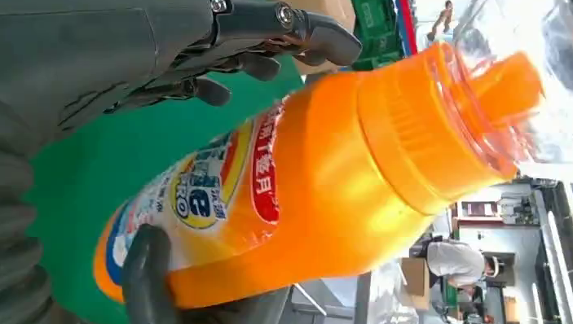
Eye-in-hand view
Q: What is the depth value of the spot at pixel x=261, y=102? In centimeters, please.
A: Looks like 66.4 cm.
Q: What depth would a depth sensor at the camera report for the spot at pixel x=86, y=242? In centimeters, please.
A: Roughly 32.9 cm from the viewpoint.
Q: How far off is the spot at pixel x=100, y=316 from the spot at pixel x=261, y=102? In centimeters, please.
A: Around 44.3 cm, point to point.
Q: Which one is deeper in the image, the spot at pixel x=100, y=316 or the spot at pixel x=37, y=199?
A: The spot at pixel x=100, y=316 is further.
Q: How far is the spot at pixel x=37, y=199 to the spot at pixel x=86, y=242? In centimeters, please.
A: Estimated: 6.3 cm.
